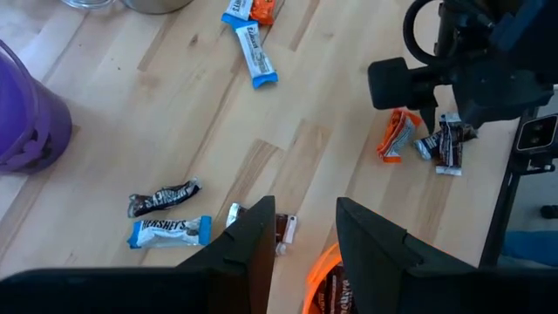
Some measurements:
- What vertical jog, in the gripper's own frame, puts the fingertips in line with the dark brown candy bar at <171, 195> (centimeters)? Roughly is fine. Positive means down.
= 9
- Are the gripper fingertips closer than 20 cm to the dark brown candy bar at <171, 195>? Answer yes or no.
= No
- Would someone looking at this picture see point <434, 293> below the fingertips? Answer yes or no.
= Yes
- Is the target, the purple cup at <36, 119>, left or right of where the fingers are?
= left
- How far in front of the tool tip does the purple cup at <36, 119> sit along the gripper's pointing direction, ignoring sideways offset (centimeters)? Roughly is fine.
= 17
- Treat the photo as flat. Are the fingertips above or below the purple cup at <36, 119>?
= Below
